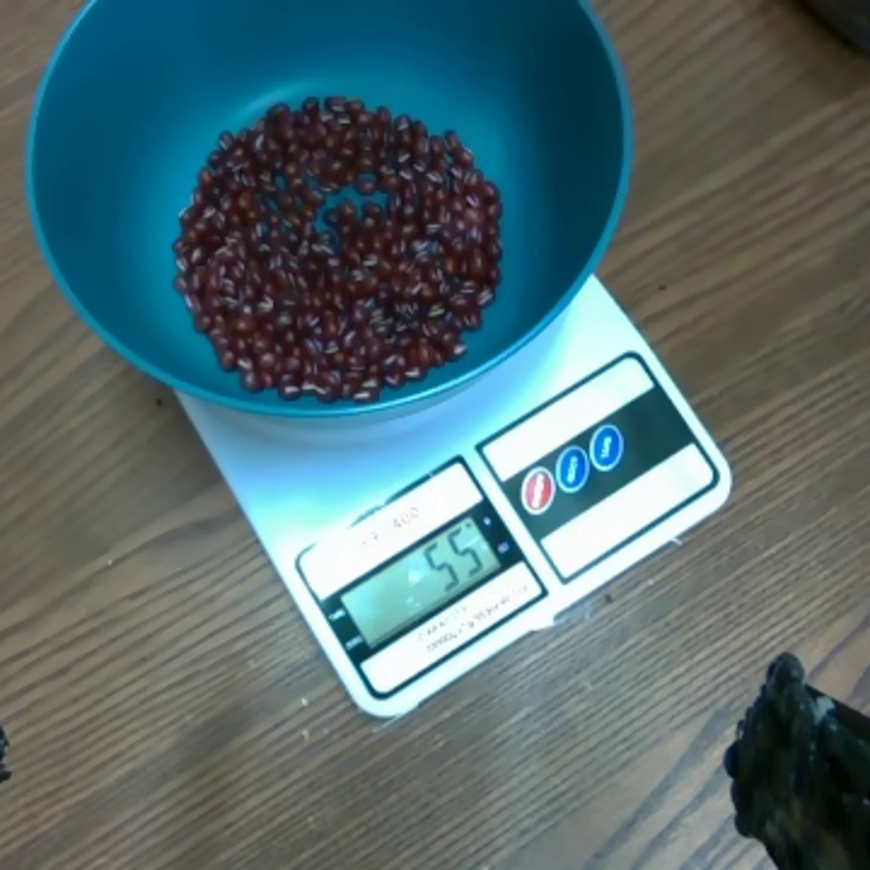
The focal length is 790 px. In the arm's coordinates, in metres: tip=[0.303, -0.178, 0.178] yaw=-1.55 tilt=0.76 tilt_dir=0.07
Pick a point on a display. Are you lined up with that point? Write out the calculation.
Display: pixel (445, 566)
Spot straight below the gripper: (399, 692)
Error right in the image: about 0.015 m
Error up in the image: about 0.041 m
Image right, in the arm's axes = (cos(yaw), sin(yaw)) = (cos(-1.55), sin(-1.55)) = (0.021, -1.000)
Image up, in the arm's axes = (-sin(yaw), cos(yaw)) = (1.000, 0.021)
Move = error right * image right + error up * image up = 0.015 * (0.021, -1.000) + 0.041 * (1.000, 0.021) = (0.041, -0.014) m
Goal = tip + move = (0.303, -0.178) + (0.041, -0.014) = (0.344, -0.192) m
Length of the move = sqrt(0.041^2 + (-0.014)^2) = 0.043 m
Lined up (within 0.02 m)? 0.043 >= 0.02, so no
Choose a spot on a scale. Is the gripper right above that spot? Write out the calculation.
Scale: pixel (453, 515)
Spot straight below the gripper: (399, 692)
Error right in the image: about 0.018 m
Error up in the image: about 0.058 m
Image right, in the arm's axes = (cos(yaw), sin(yaw)) = (cos(-1.55), sin(-1.55)) = (0.021, -1.000)
Image up, in the arm's axes = (-sin(yaw), cos(yaw)) = (1.000, 0.021)
Move = error right * image right + error up * image up = 0.018 * (0.021, -1.000) + 0.058 * (1.000, 0.021) = (0.058, -0.017) m
Goal = tip + move = (0.303, -0.178) + (0.058, -0.017) = (0.361, -0.195) m
Length of the move = sqrt(0.058^2 + (-0.017)^2) = 0.060 m
Lined up (within 0.02 m)? 0.060 >= 0.02, so no
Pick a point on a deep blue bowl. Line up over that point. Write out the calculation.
Deep blue bowl: pixel (172, 71)
Spot straight below the gripper: (399, 692)
Error right in the image: about -0.075 m
Error up in the image: about 0.197 m
Image right, in the arm's axes = (cos(yaw), sin(yaw)) = (cos(-1.55), sin(-1.55)) = (0.021, -1.000)
Image up, in the arm's axes = (-sin(yaw), cos(yaw)) = (1.000, 0.021)
Move = error right * image right + error up * image up = -0.075 * (0.021, -1.000) + 0.197 * (1.000, 0.021) = (0.195, 0.079) m
Goal = tip + move = (0.303, -0.178) + (0.195, 0.079) = (0.498, -0.099) m
Length of the move = sqrt(0.195^2 + 0.079^2) = 0.210 m
Lined up already (within 0.02 m)? 0.210 >= 0.02, so no
